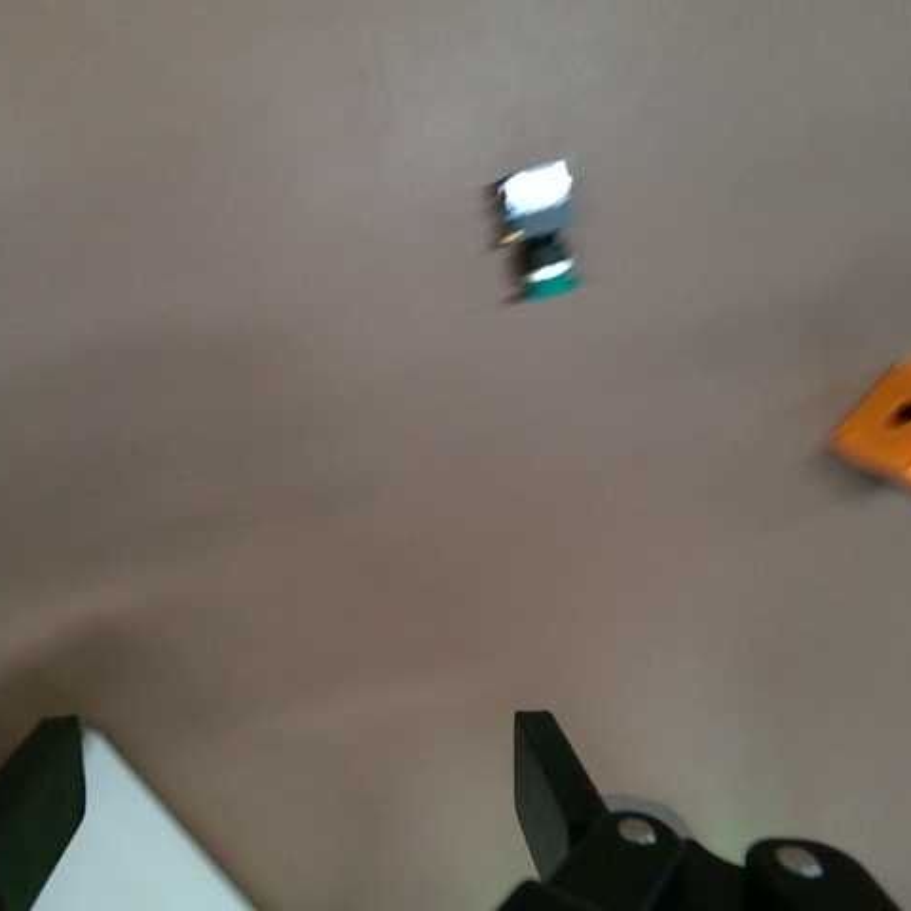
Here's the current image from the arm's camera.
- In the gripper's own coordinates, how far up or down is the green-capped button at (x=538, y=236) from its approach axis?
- up: 16.2 centimetres
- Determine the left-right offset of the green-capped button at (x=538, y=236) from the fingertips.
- right: 13.1 centimetres
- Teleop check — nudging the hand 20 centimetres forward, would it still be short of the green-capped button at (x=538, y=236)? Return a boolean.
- true
